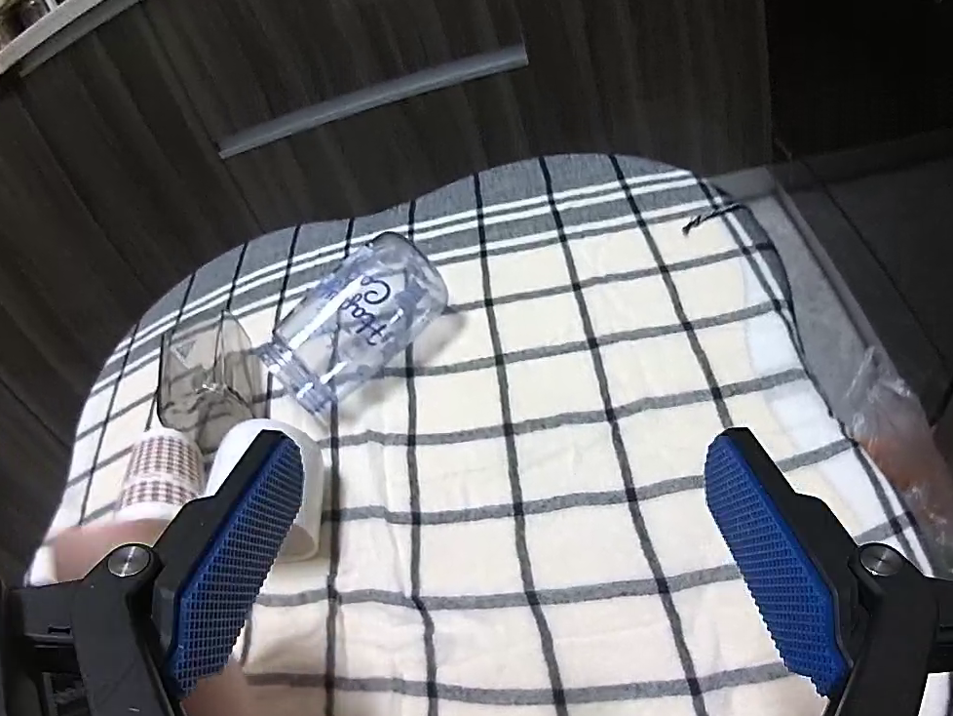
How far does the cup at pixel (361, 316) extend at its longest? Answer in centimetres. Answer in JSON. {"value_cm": 12.2}
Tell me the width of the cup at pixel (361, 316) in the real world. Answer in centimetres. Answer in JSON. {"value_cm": 6.6}
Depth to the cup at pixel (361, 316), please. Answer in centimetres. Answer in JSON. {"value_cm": 36.2}
